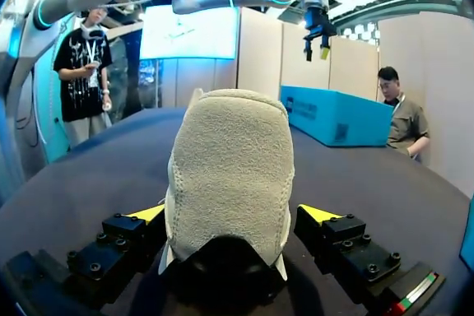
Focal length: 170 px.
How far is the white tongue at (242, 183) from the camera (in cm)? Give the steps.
Actual size ~ 5.1 cm
Endpoints: (168, 178), (291, 187)
Apparent size = sqrt((291 - 168)**2 + (187 - 178)**2) = 123 px
Depth = focal length * actual size / apparent size = 170 * 5.1 / 123 = 7.0 cm
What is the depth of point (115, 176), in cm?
21.3
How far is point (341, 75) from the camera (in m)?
2.007
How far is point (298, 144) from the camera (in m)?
0.401
